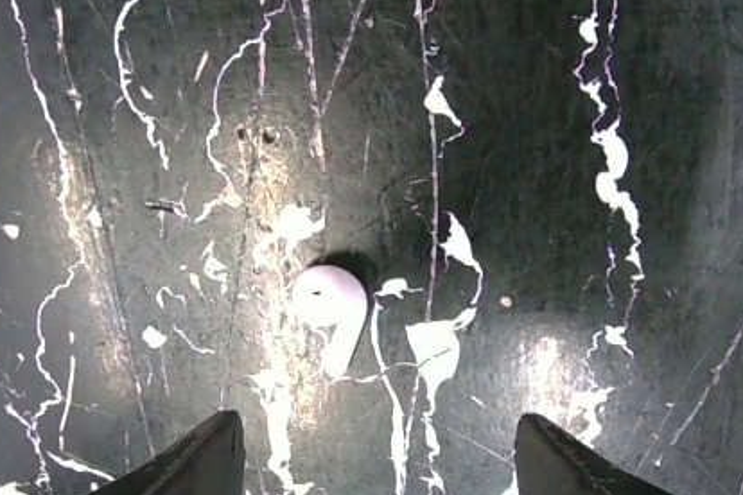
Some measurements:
- Does the small white earbud seen at 329,298 appear on the left or right relative to the tool tip?
- Left
- I need the approach-axis distance from the fingertips to the small white earbud seen at 329,298. A rough figure will do.
- Roughly 40 millimetres
